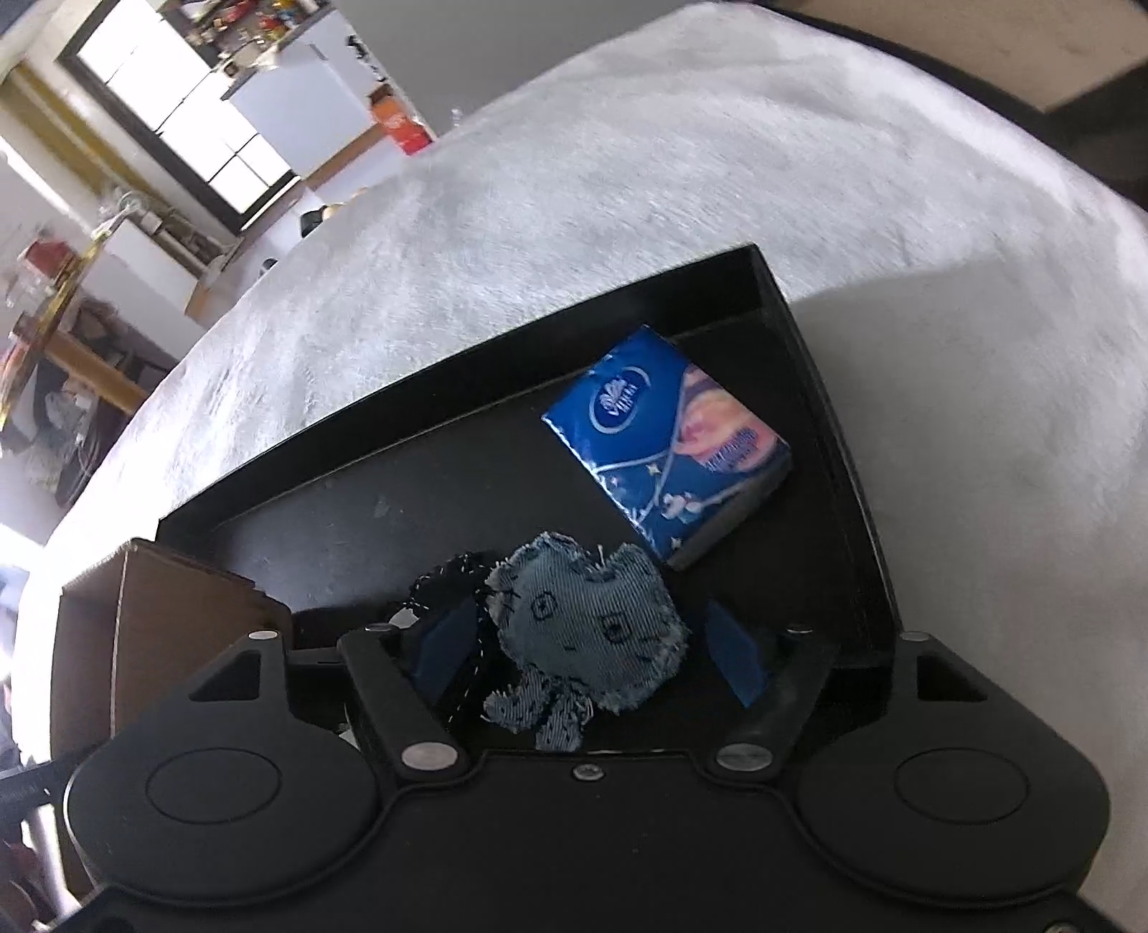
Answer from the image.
Q1. Measure the black tray @ (440, 464) to the blue tissue pack @ (679, 455), straight line.
A: 5.1 cm B: 15.7 cm C: 7.4 cm D: 10.8 cm
A1. D

Q2. Determine the physical width of the blue tissue pack.
A: 9.7 cm B: 4.5 cm
A2. B

Q3. Which is nearer in depth, the blue tissue pack or the black tray @ (440, 464)?
A: the black tray B: the blue tissue pack
A3. B

